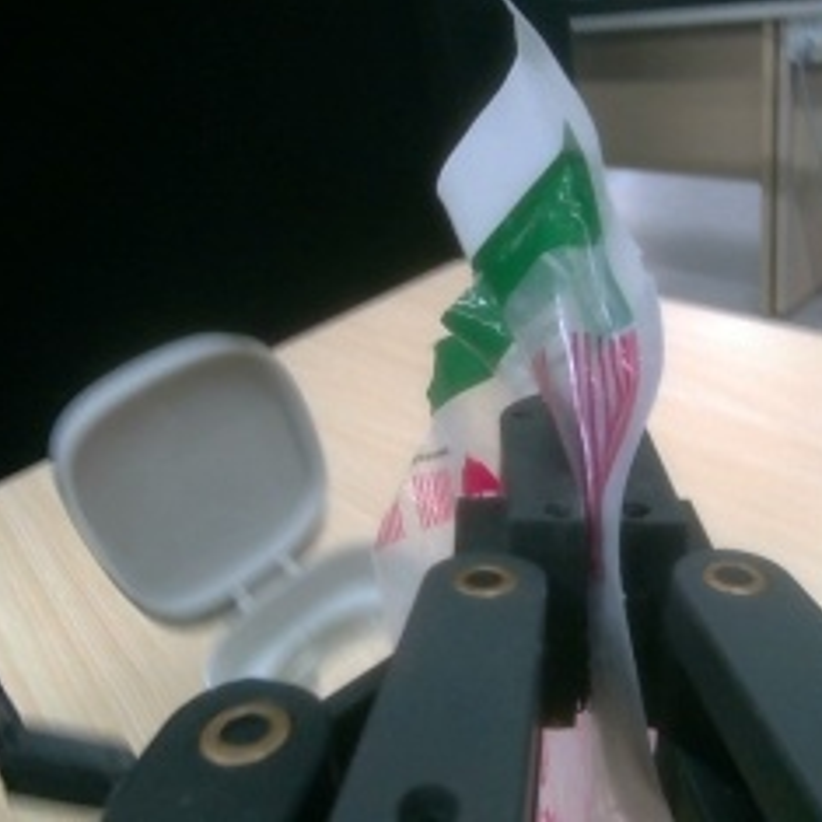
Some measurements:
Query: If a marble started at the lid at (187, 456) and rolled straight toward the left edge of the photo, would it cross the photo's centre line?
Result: no
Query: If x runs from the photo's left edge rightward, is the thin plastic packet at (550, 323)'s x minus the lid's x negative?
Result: no
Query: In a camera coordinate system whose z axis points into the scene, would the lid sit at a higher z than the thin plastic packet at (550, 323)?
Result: yes
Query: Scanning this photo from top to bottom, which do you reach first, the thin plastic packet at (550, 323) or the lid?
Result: the thin plastic packet
